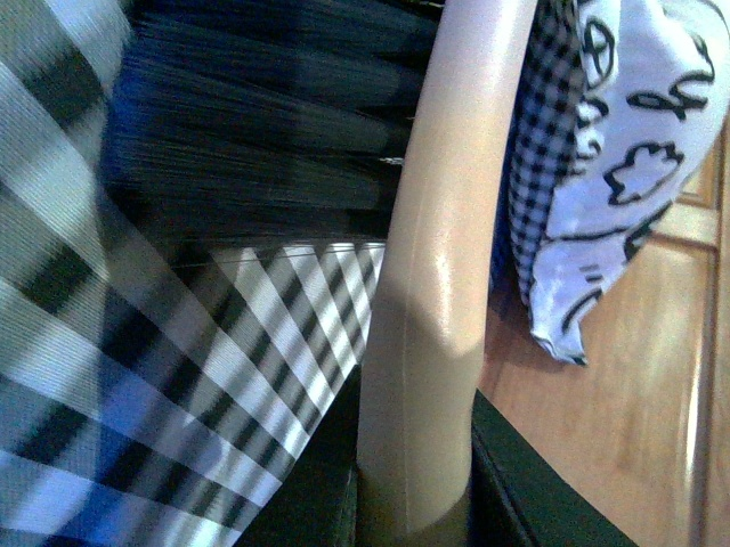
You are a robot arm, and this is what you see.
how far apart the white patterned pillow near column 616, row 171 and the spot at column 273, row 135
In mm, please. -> Roughly 373 millimetres in a straight line.
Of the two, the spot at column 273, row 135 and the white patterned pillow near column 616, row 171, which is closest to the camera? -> Pretty sure it's the spot at column 273, row 135.
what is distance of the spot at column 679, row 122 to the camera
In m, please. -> 0.339 metres, roughly.
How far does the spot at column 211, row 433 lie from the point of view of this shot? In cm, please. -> Maybe 12.3 centimetres.
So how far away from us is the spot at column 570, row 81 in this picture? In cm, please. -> Its depth is about 32.8 centimetres.
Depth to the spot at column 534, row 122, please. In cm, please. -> Roughly 39.0 centimetres.
